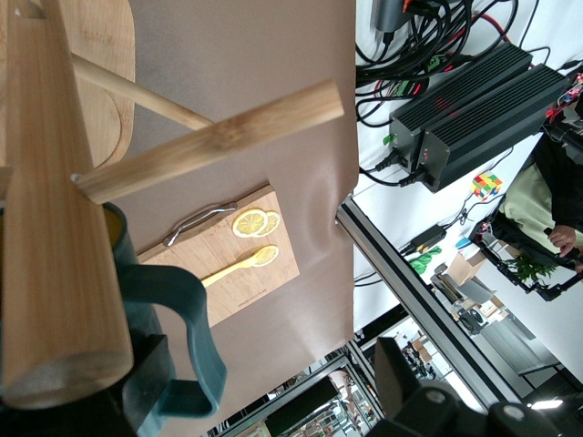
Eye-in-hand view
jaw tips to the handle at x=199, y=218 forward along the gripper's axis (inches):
13.6
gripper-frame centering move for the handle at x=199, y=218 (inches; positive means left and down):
5.0, -1.5
